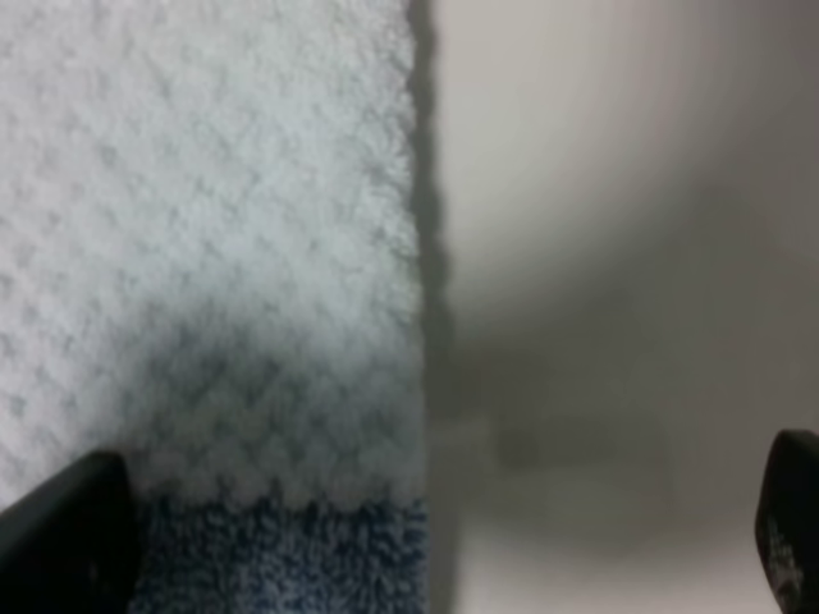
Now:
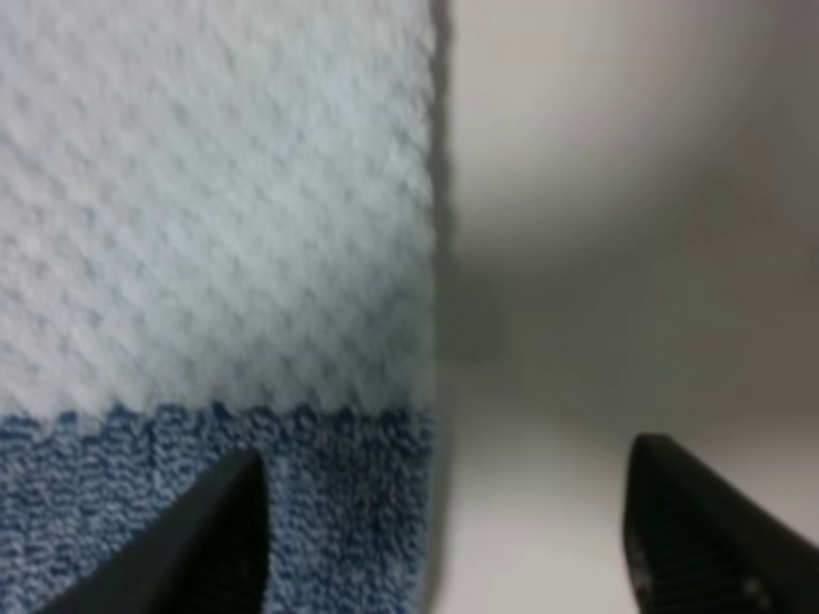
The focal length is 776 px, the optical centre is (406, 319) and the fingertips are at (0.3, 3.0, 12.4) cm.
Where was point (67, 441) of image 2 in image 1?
out of view
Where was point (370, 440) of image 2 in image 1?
[345, 544]
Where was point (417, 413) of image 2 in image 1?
[402, 510]
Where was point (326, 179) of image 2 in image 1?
[287, 228]
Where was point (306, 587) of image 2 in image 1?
out of view
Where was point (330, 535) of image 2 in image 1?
out of view
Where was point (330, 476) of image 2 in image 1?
[300, 587]
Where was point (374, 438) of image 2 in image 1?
[349, 541]
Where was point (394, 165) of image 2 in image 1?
[367, 208]
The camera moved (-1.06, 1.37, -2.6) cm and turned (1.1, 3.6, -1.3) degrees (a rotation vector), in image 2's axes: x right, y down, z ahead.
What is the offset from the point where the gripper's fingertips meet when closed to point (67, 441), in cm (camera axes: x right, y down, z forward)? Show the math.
In image 1: out of view, so can't triangulate
Depth ≈ 14.0 cm
Right of the camera = (x - centre x) × depth / focal length = (67 - 406) × 14.0 / 776 = -6.1 cm
Down from the camera = (y - centre y) × depth / focal length = (441 - 319) × 14.0 / 776 = 2.2 cm
Offset = (right, down, depth) - fingertips = (-6.1, 2.2, 14.0) - (0.3, 3.0, 12.4) = (-6.4, -0.8, 1.6) cm
Would closing now pinch that exact spot? no
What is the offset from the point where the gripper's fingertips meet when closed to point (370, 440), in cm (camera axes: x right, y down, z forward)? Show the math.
In image 1: (345, 544)
Lens distortion: small
With the camera's turn undone = (345, 544) rotated by (-1.1, -3.6, 1.3) degrees = (290, 560)
Disparity in y = 560 - 440 = 120 px
Pixels from centre = 560 - 319 = 241 px
Depth = (focal length × move down - pixels from centre × move ahead) / disparity = (776 × 1.37 - 241 × (-2.6)) / 120 = (1063.12 - (-626.6)) / 120 = 1689.72 / 120 = 14.1 cm
Right of the camera = (x - centre x) × depth / focal length = (370 - 406) × 14.1 / 776 = -0.7 cm
Down from the camera = (y - centre y) × depth / focal length = (440 - 319) × 14.1 / 776 = 2.2 cm
Offset = (right, down, depth) - fingertips = (-0.7, 2.2, 14.1) - (0.3, 3.0, 12.4) = (-1.0, -0.8, 1.7) cm
Would closing now pinch that exact spot? no
